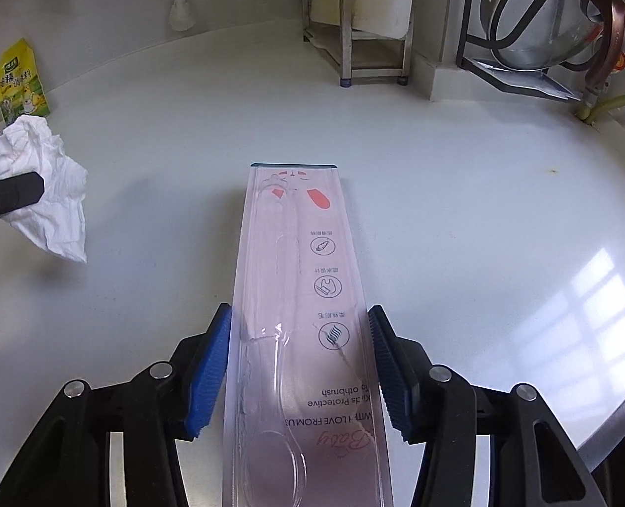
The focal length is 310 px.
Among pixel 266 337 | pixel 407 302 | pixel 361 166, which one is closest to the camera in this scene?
pixel 266 337

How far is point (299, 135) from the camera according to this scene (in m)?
0.236

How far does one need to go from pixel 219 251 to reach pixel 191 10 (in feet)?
1.420

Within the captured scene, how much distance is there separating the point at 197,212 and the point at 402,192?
13.6cm

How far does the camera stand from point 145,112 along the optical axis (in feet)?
0.941

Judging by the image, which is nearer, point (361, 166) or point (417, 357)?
point (417, 357)

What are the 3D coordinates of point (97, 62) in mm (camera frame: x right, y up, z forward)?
(-366, 327, 346)

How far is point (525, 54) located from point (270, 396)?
0.371 metres

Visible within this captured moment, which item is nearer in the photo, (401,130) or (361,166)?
(361,166)

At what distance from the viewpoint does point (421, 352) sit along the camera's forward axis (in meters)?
0.087

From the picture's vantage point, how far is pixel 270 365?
10.7cm

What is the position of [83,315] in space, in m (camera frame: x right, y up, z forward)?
(-0.137, -0.039, 0.144)

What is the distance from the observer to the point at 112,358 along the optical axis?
0.426 ft

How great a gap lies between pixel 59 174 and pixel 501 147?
339 mm

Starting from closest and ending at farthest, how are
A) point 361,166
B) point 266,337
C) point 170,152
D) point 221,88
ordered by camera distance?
point 266,337, point 361,166, point 170,152, point 221,88

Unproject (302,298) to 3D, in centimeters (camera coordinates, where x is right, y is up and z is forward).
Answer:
(-0.4, -1.9, 12.6)

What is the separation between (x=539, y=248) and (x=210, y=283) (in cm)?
21.0

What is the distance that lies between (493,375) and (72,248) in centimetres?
23.1

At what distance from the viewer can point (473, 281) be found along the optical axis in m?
0.155

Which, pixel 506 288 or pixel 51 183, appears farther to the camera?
pixel 506 288

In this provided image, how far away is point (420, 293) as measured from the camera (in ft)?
0.499

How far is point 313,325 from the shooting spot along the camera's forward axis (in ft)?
0.390

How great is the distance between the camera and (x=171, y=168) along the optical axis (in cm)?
21.8
